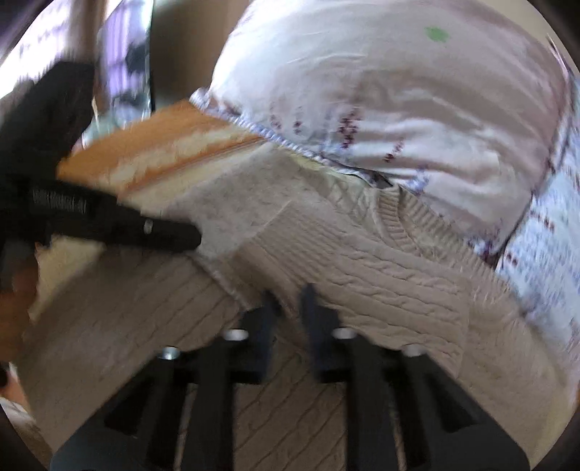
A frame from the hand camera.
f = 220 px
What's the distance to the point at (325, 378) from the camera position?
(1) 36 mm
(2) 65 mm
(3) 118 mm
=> 2
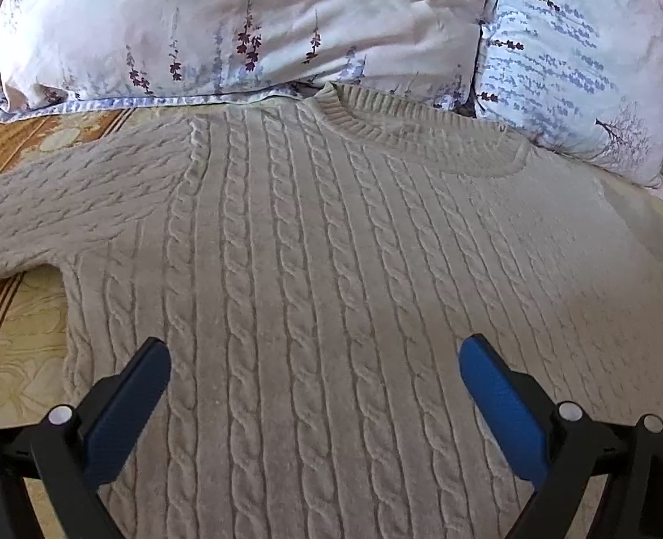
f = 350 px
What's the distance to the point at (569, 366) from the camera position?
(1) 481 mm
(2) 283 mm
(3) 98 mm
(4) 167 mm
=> 4
